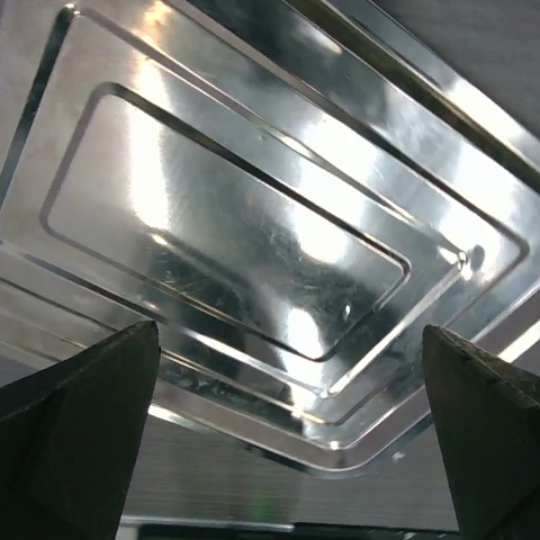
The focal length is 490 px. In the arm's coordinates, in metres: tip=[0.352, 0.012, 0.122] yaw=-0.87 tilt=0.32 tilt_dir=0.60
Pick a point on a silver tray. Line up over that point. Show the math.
Silver tray: pixel (222, 168)
Spot straight below the gripper: (284, 198)
Offset right in the image ≈ -0.028 m
Offset up in the image ≈ 0.016 m
Image right, in the arm's axes = (cos(yaw), sin(yaw)) = (cos(-0.87), sin(-0.87)) = (0.645, -0.764)
Image up, in the arm's axes = (-sin(yaw), cos(yaw)) = (0.764, 0.645)
Move = offset right × image right + offset up × image up = -0.028 × (0.645, -0.764) + 0.016 × (0.764, 0.645) = (-0.006, 0.032) m
New position = tip + move = (0.352, 0.012) + (-0.006, 0.032) = (0.346, 0.044) m
Length of the move = √((-0.006)² + 0.032²) = 0.033 m
Lined up to begin with (within 0.02 m)? 0.033 ≥ 0.02, so no
